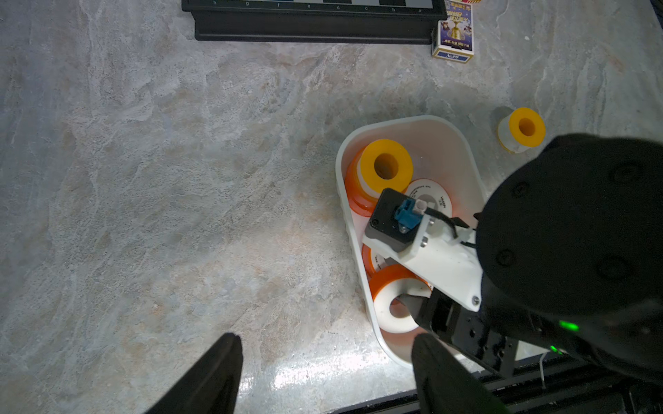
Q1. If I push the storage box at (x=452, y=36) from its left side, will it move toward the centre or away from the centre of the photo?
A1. away from the centre

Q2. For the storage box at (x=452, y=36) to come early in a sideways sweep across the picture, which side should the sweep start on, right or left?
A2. right

